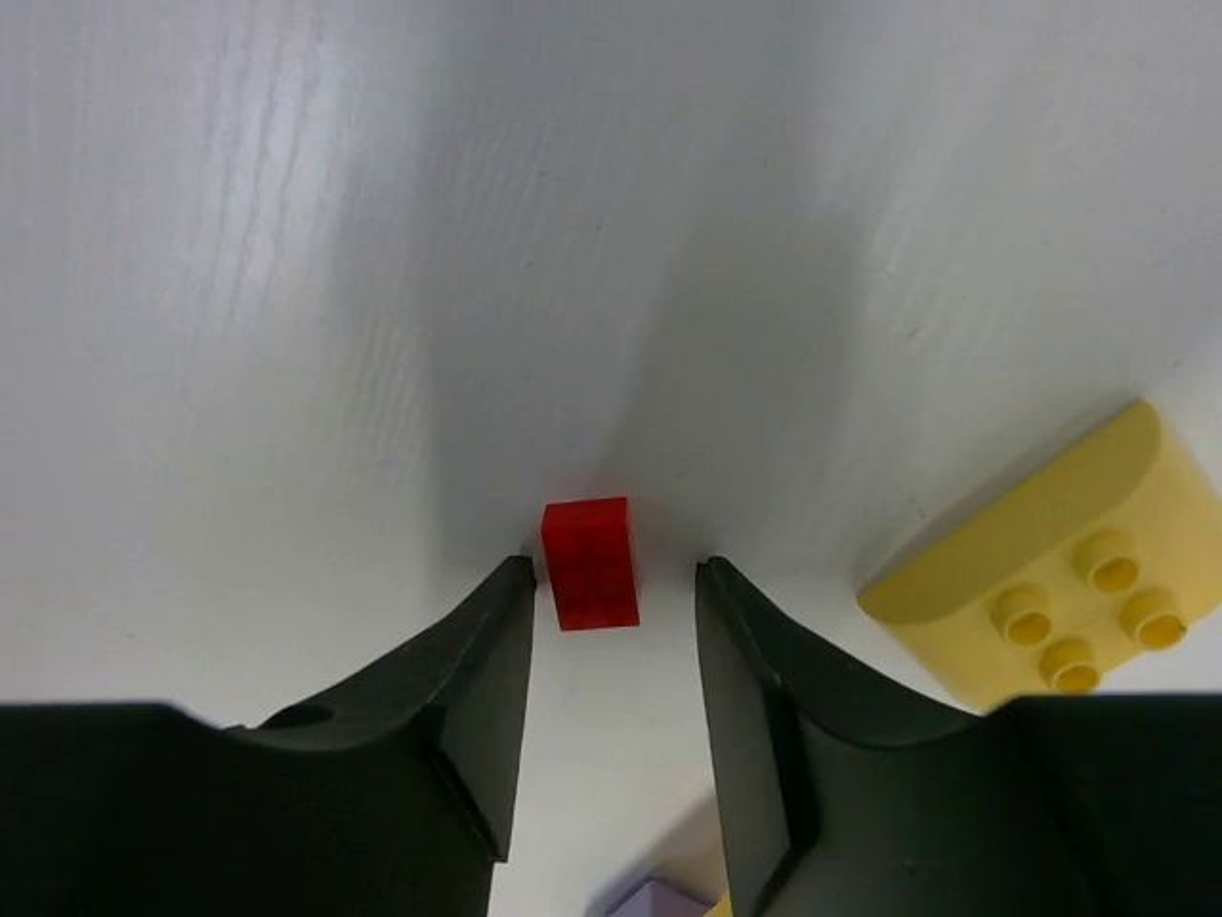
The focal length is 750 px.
If someone looked at this image through the back of the sheet, on which side of the yellow bricks would they see the red brick at pixel column 590, row 562, left or right? Right
Printed on a clear overhead transparency and flipped over, which side of the red brick at pixel column 590, row 562 would the yellow bricks show up on, right or left? Left
